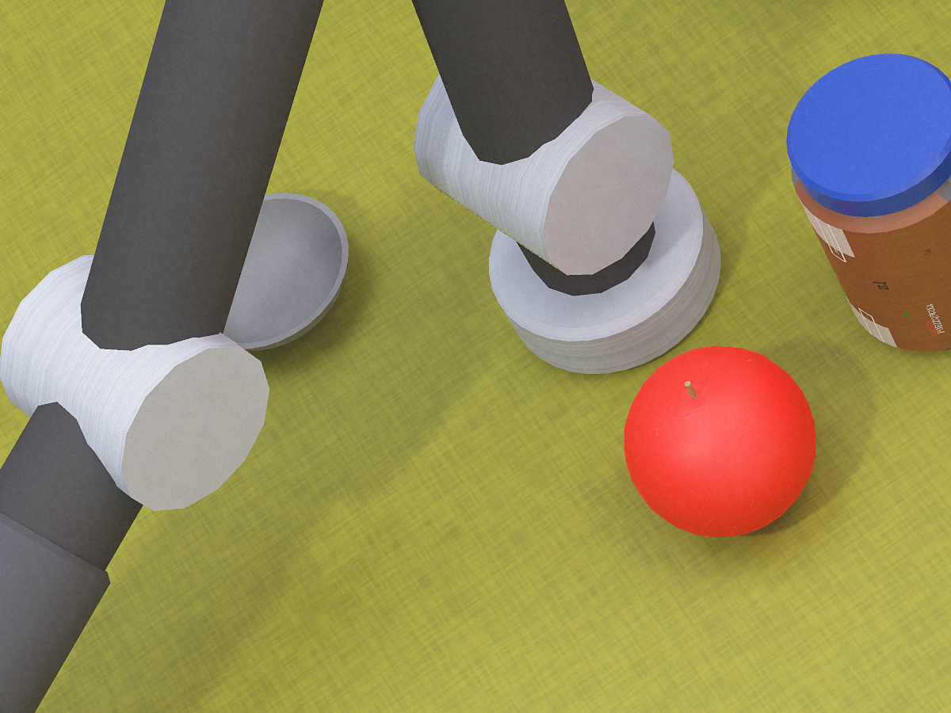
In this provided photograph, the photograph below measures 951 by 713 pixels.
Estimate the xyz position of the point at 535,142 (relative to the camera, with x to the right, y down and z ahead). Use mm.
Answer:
(24, -85, 1505)

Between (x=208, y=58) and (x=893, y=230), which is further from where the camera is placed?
(x=893, y=230)

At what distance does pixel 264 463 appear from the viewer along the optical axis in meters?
1.643

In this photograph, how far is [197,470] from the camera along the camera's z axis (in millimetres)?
1472

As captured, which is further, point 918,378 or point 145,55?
point 145,55

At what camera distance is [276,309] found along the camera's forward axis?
5.515 ft

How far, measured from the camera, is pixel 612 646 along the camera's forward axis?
5.035 ft

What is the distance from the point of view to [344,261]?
1.656m

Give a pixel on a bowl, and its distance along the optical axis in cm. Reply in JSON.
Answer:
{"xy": [288, 272], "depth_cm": 169.0}

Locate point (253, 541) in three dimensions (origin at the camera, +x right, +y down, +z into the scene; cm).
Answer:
(-9.6, 8.0, 162.3)

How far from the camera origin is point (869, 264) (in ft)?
4.928

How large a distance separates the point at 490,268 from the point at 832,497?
7.36 inches

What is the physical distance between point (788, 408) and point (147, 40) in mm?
445

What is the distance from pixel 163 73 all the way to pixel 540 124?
17.4 centimetres

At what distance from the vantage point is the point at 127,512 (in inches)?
57.70

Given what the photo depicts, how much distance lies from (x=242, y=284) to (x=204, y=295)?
0.259 meters

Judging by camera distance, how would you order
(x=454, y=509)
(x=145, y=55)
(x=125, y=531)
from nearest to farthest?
(x=125, y=531), (x=454, y=509), (x=145, y=55)

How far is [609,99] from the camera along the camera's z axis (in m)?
1.523
